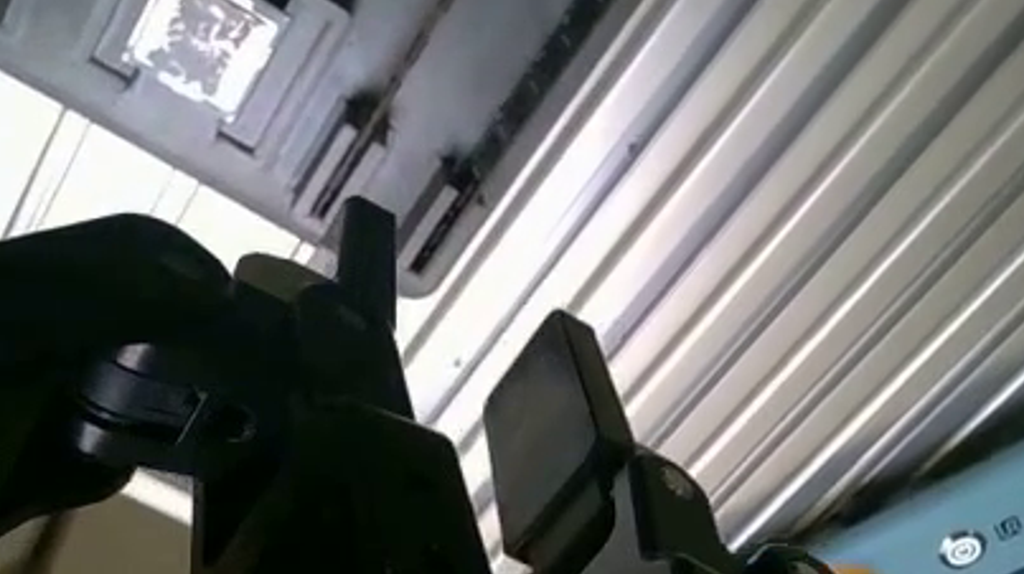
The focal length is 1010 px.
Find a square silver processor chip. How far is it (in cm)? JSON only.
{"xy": [204, 36], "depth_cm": 29.4}
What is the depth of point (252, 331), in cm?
10.4
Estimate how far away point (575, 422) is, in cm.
13.0
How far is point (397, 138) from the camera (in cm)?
31.9
